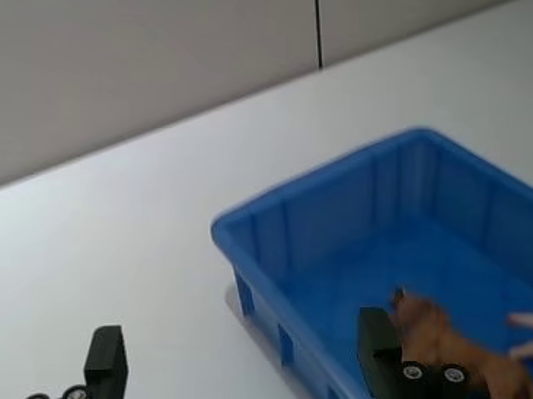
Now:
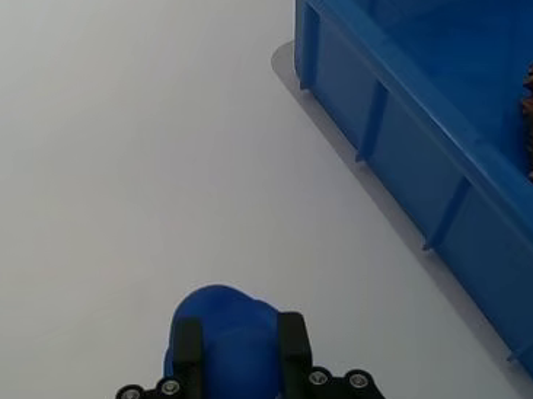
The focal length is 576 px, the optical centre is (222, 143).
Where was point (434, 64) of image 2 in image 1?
[337, 291]
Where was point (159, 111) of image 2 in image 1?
[147, 342]
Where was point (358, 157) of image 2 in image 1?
[283, 363]
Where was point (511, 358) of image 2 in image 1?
out of view
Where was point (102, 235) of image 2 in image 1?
out of view
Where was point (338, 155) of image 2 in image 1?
[272, 365]
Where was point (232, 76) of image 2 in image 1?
[198, 312]
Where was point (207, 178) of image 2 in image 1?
[181, 390]
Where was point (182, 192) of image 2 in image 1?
out of view
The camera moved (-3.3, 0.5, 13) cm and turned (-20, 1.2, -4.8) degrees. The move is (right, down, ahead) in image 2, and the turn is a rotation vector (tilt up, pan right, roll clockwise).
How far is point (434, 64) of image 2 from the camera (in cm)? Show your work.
Same point in image 1: (337, 291)
Lens distortion: small
With the camera's turn undone = (337, 291) rotated by (20, -1.2, 4.8) degrees = (317, 95)
Shift in x = 317 − 434 = -117 px
Pixels from centre = 317 − 222 = 95 px
Depth = (focal length × move right − pixels from centre × move ahead) ÷ shift = (576 × (-3.3) − 95 × 13) ÷ (-117) = (-1900.8 − 1235) ÷ (-117) = -3135.8 ÷ (-117) = 26.8 cm
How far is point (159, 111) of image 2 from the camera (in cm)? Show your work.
Same point in image 1: (147, 342)
Lens distortion: small
With the camera's turn undone = (147, 342) rotated by (20, -1.2, 4.8) degrees = (132, 127)
Shift in x = 132 − 159 = -27 px
Pixels from centre = 132 − 222 = -90 px
Depth = (focal length × move right − pixels from centre × move ahead) ÷ shift = (576 × (-3.3) − (-90) × 13) ÷ (-27) = (-1900.8 − (-1170)) ÷ (-27) = -730.8 ÷ (-27) = 27.1 cm
